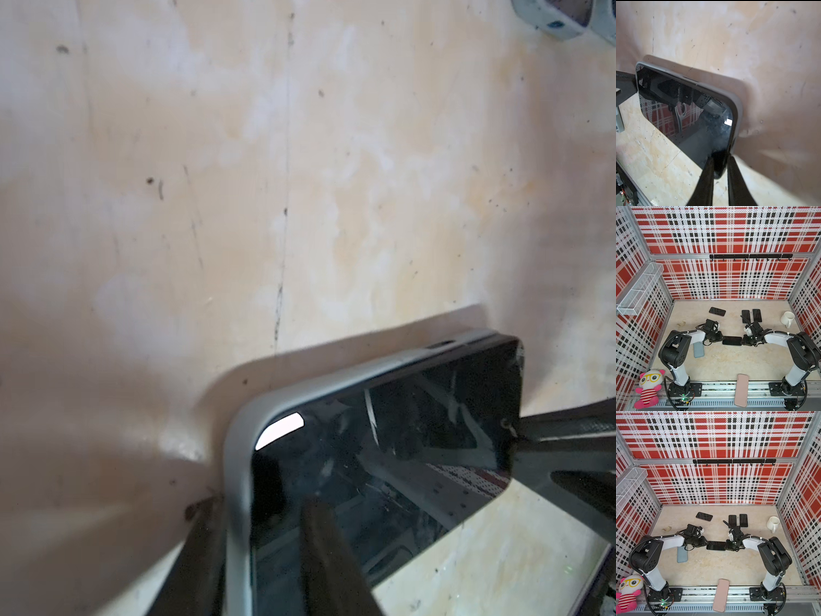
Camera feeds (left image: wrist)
Query: how far away is the point at 340,267 from the camera in this shot
(in cm)
Result: The camera depth at the point at 340,267 is 12.0 centimeters.
Query: Which is at less depth: the point at 370,557 or the pale grey rubbery phone case seen at 239,498?
Result: Between the point at 370,557 and the pale grey rubbery phone case seen at 239,498, the one closer to the camera is the pale grey rubbery phone case seen at 239,498.
Query: Is the point at 275,396 less than 7 centimeters away from where the picture was taken? Answer yes or no.
Result: No.
Query: In this picture, how far from the camera is the point at 136,482 (cm)?
Result: From the lens, the point at 136,482 is about 8.4 centimeters away.
Query: Any idea how far the point at 524,153 is from the point at 275,396 (cm)?
Result: Measured point to point, the point at 524,153 and the point at 275,396 are 17.8 centimeters apart.
Query: Work out how far the point at 263,274 is from the camera's viewpoint. (in cm)
Result: The point at 263,274 appears at a camera distance of 10.1 centimeters.
Query: distance between the point at 136,482 and the pale grey rubbery phone case seen at 239,498 (cm)?
Result: A string stretched from the point at 136,482 to the pale grey rubbery phone case seen at 239,498 would measure 2.5 centimeters.
Query: What is the distance between the camera and the point at 428,592 (cm)?
Result: In this image, the depth of the point at 428,592 is roughly 18.5 centimeters.
